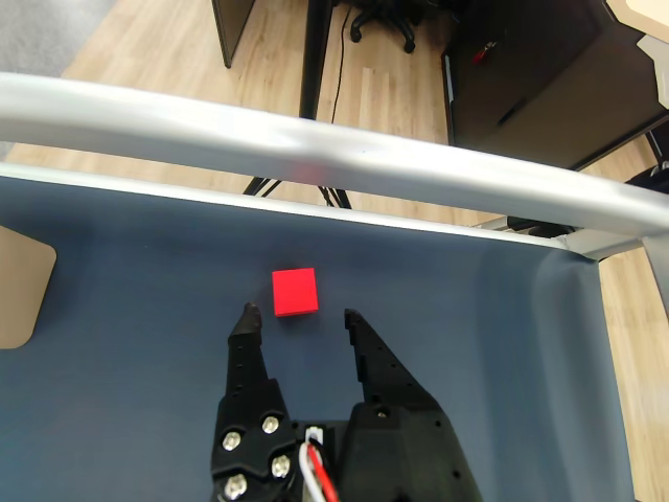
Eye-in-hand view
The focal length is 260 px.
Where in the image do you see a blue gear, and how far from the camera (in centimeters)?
No blue gear visible
The spot at pixel x=344, y=392 — depth, in centimeters? A rough figure will do.
19 centimeters
i need the depth for the silver rail located at x=314, y=135
In centimeters, please. A rough figure will do.
12 centimeters
